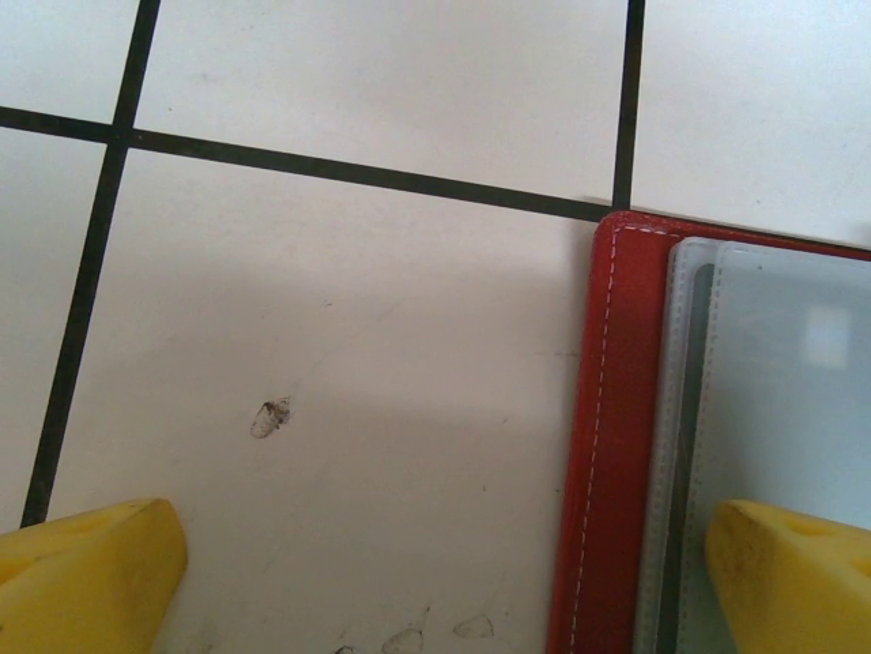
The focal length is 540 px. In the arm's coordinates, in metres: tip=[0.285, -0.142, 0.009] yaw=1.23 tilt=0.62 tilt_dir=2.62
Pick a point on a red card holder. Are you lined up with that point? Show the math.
Red card holder: at (615, 405)
Going straight down, the gripper lands at: (437, 520)
Offset right in the image ≈ 0.033 m
Offset up in the image ≈ 0.021 m
Image right, in the arm's axes = (cos(yaw), sin(yaw)) = (cos(1.23), sin(1.23)) = (0.334, 0.942)
Image up, in the arm's axes = (-sin(yaw), cos(yaw)) = (-0.942, 0.334)
Move = offset right * image right + offset up * image up = 0.033 * (0.334, 0.942) + 0.021 * (-0.942, 0.334) = (-0.009, 0.038) m
Target = tip + move = (0.285, -0.142) + (-0.009, 0.038) = (0.276, -0.104) m
Length of the move = sqrt((-0.009)^2 + 0.038^2) = 0.039 m
Lined up (within 0.02 m)? 0.039 >= 0.02, so no
